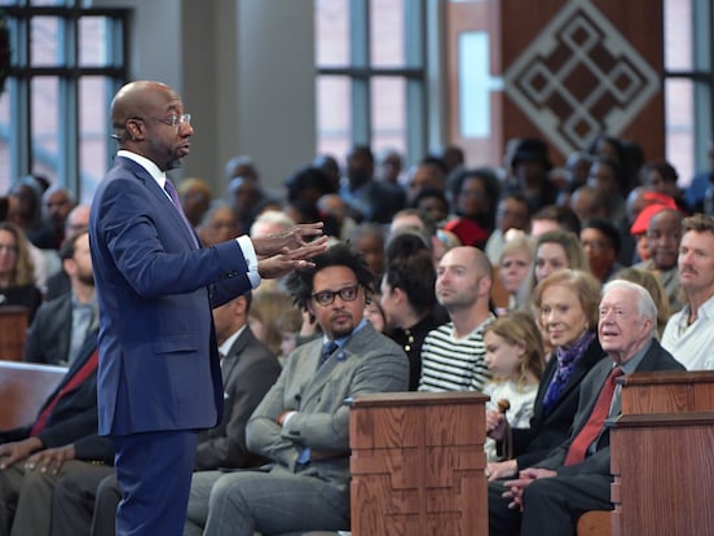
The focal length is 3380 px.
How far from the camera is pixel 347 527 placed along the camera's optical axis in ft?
34.6

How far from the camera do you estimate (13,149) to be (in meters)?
28.3

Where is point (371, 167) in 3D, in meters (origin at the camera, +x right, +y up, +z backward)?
(0.11, 0.76, -25.61)

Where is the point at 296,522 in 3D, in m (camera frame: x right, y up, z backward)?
(-0.19, -0.79, -10.45)

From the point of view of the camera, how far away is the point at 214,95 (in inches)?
1041

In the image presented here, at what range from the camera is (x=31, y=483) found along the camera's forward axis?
12086 millimetres

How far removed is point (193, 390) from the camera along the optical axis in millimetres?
7762

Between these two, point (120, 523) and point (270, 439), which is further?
point (270, 439)

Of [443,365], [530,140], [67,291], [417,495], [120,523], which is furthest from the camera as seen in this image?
[530,140]

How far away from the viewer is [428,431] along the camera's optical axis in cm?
962

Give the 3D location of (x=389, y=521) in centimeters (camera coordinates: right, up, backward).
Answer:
(9, -72, -958)

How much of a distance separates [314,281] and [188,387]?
319 centimetres

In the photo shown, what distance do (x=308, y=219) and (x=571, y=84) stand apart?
36.3 feet

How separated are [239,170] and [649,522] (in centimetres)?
1475

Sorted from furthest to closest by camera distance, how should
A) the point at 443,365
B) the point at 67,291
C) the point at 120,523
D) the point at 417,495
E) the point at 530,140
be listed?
the point at 530,140 → the point at 67,291 → the point at 443,365 → the point at 417,495 → the point at 120,523

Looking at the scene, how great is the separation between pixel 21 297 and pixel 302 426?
7074 millimetres

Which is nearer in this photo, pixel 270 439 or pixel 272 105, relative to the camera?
pixel 270 439

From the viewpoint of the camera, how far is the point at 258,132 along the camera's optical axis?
26.7 metres

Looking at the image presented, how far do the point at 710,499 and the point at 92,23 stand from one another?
1896cm

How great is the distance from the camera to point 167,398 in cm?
770

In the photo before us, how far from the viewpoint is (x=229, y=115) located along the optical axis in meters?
26.5

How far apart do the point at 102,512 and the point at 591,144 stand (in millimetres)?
16913

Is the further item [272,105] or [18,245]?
[272,105]
